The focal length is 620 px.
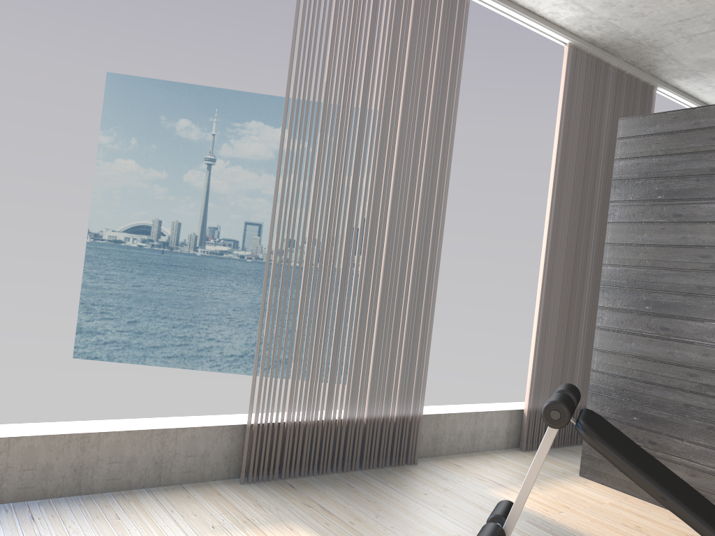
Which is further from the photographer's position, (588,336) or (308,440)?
(588,336)

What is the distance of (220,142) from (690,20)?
30333 millimetres

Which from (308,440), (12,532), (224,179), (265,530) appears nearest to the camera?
(12,532)

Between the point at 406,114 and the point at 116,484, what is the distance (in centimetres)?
229

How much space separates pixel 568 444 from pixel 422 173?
7.54 feet

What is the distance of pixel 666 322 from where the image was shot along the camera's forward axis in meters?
3.35

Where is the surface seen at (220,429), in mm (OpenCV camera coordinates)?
(-644, 759, 2906)

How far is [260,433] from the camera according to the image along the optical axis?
2942mm

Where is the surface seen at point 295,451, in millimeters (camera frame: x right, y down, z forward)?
(-305, 906, 3059)

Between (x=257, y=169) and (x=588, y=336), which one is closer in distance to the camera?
(x=588, y=336)

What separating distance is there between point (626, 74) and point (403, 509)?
348 cm

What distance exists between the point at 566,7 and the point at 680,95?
1766 mm

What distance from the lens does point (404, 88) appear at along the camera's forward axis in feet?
11.0

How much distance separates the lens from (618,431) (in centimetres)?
200

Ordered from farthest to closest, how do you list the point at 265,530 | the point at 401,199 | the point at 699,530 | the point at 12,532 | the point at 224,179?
the point at 224,179 → the point at 401,199 → the point at 265,530 → the point at 12,532 → the point at 699,530

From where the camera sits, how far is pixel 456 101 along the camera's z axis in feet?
11.7

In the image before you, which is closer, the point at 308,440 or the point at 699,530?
the point at 699,530

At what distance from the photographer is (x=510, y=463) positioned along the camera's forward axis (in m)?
3.77

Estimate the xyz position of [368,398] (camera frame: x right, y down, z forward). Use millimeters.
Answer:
(58, 707, 3344)

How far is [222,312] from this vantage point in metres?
32.2

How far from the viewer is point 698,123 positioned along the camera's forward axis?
3.31 m

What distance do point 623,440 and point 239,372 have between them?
31.5 m

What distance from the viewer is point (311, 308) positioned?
10.0 feet
